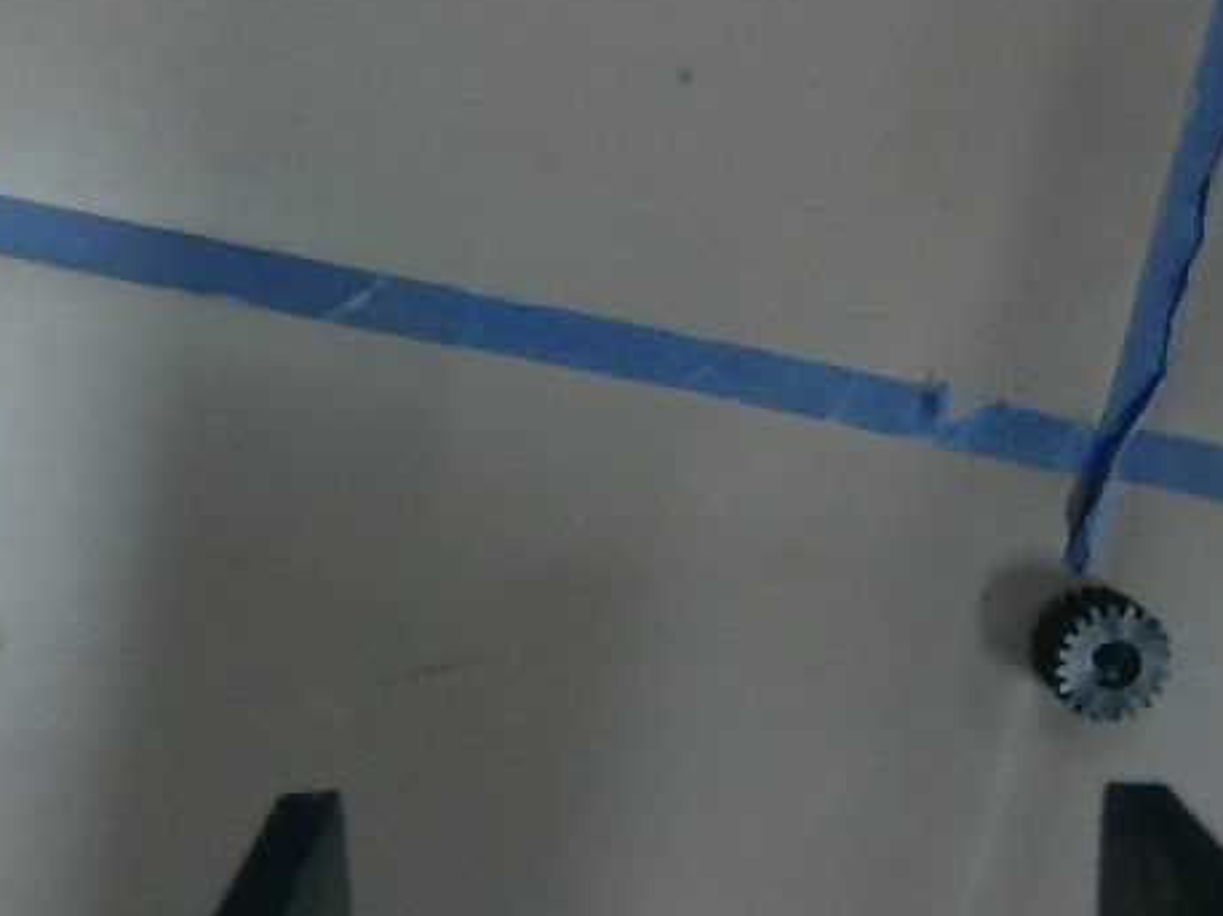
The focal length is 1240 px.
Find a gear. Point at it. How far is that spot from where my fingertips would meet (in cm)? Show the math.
Where the fingertips would meet: at (714, 814), depth ≈ 16.0 cm
Gear: at (1101, 647), depth ≈ 22.3 cm
Ahead = object depth − fingertip depth = 22.3 − 16.0 = 6.3 cm
Right of the fingertips ≈ 7.4 cm
Down from the fingertips ≈ -0.8 cm
Straight-line distance = √(ahead² + right² + down²) = √(6.3² + 7.4² + (-0.8)²) = 9.8 cm
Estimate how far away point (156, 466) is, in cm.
21.8
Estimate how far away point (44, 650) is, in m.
0.220
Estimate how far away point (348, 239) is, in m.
0.215
